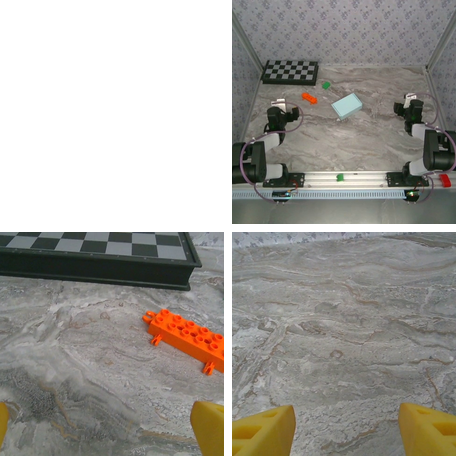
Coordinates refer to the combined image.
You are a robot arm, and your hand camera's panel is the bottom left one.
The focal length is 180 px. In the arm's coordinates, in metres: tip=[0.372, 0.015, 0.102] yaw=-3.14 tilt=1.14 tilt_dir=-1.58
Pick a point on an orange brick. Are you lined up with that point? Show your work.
Orange brick: at (194, 340)
Spot straight below the gripper: (96, 446)
Offset right in the image ≈ 0.109 m
Offset up in the image ≈ 0.102 m
Image right, in the arm's axes = (cos(yaw), sin(yaw)) = (cos(-3.14), sin(-3.14)) = (-1.000, -0.002)
Image up, in the arm's axes = (-sin(yaw), cos(yaw)) = (0.002, -1.000)
Move = offset right · image right + offset up · image up = 0.109 · (-1.000, -0.002) + 0.102 · (0.002, -1.000) = (-0.109, -0.102) m
Target = tip + move = (0.372, 0.015) + (-0.109, -0.102) = (0.263, -0.087) m
Distance to move = √((-0.109)² + (-0.102)²) = 0.149 m
Lined up (within 0.02 m)? 0.149 ≥ 0.02, so no
